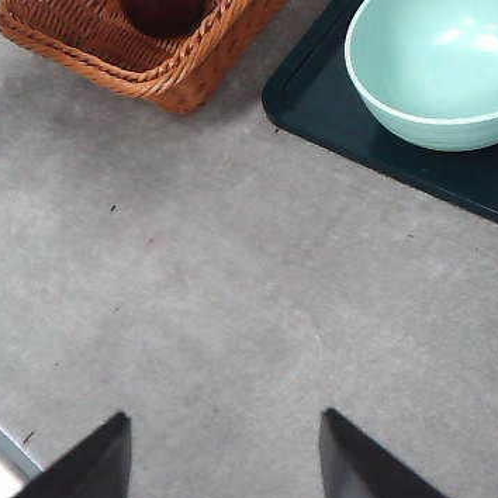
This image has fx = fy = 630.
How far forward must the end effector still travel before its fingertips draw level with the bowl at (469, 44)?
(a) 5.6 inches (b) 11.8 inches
b
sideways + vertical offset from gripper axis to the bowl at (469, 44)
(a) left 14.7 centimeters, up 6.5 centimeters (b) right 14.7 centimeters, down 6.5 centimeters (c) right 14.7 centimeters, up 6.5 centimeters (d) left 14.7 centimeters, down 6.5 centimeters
c
